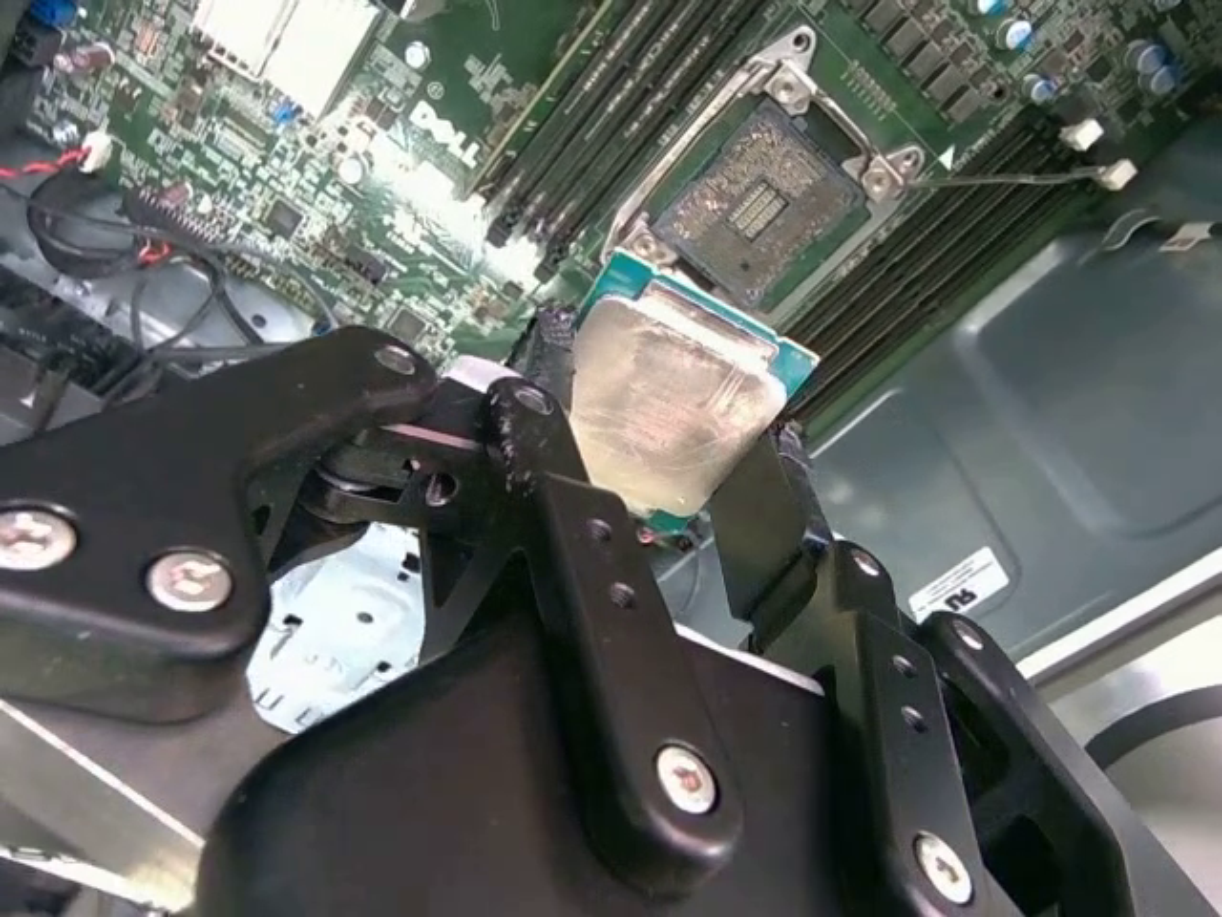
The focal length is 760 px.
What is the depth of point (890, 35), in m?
0.237
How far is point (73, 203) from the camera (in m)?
0.270
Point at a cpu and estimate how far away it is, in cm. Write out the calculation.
Pixel: (659, 381)
Edge pixels: (573, 345), (746, 446)
Apparent size = sqrt((746 - 573)**2 + (446 - 345)**2) = 200 px
True size ~ 4.0 cm
Distance from the camera = focal length * true size / apparent size = 760 * 4.0 / 200 = 15.2 cm
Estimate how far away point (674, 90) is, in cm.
24.9
